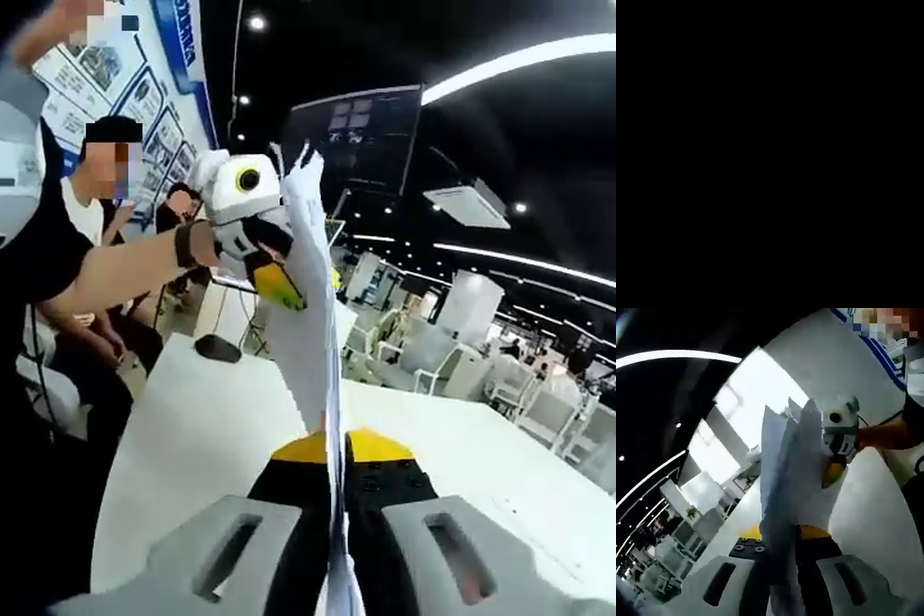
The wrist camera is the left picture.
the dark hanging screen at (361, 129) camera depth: 0.7m
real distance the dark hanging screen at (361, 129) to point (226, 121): 4.5m
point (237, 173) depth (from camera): 0.2m
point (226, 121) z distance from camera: 3.8m
